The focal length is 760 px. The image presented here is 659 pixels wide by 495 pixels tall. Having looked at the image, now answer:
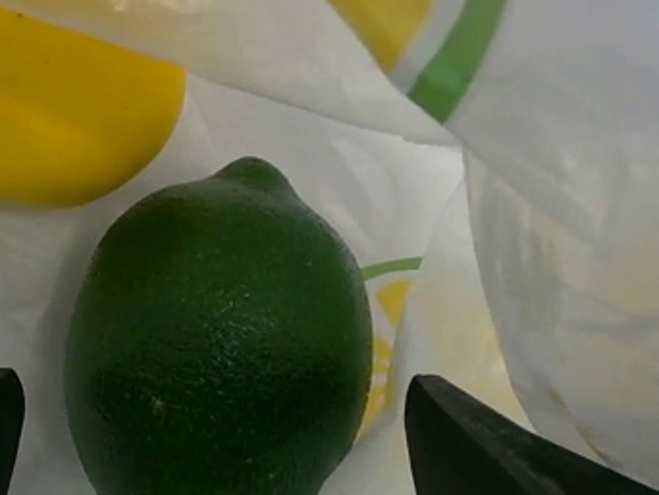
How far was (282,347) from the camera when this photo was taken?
137mm

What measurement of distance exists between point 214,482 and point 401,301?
0.116 meters

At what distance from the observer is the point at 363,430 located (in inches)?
9.08

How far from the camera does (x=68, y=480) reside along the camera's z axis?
0.174 m

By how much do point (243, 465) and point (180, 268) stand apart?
0.038m

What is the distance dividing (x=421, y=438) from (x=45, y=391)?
91 millimetres

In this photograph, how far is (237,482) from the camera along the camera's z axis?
0.133m

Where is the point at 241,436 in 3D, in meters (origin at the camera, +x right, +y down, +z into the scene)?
(-0.016, 0.034, 0.132)

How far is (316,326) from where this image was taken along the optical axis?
143mm

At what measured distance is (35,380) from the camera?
0.565 feet

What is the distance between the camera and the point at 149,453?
0.131 meters

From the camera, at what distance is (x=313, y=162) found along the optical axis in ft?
0.719

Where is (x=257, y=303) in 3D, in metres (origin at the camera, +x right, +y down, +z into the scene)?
(-0.013, 0.010, 0.137)

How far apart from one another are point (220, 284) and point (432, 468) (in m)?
0.049

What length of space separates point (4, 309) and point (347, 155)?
4.20 inches

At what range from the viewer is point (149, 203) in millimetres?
151

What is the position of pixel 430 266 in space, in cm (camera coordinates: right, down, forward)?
(3.1, 0.6, 24.3)
